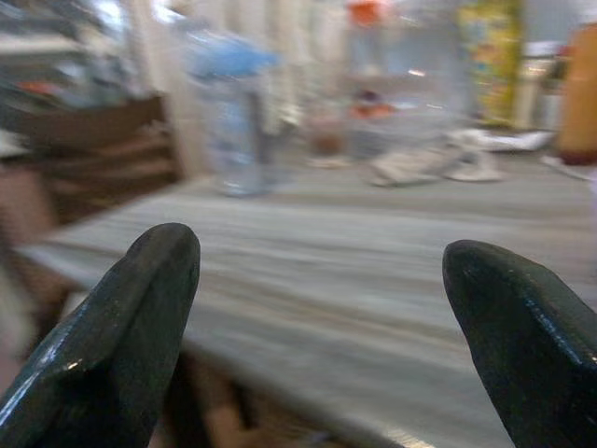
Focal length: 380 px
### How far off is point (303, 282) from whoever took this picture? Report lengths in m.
From the viewpoint of this photo, point (303, 282) is 0.288 metres away.

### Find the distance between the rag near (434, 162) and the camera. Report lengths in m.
Measured from the camera, the rag near (434, 162) is 0.479 metres away.

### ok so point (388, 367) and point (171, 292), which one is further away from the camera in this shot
Between point (171, 292) and point (388, 367), the one that lies farther from the camera is point (388, 367).

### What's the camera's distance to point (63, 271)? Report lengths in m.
From where the picture was taken, point (63, 271) is about 0.371 metres away.

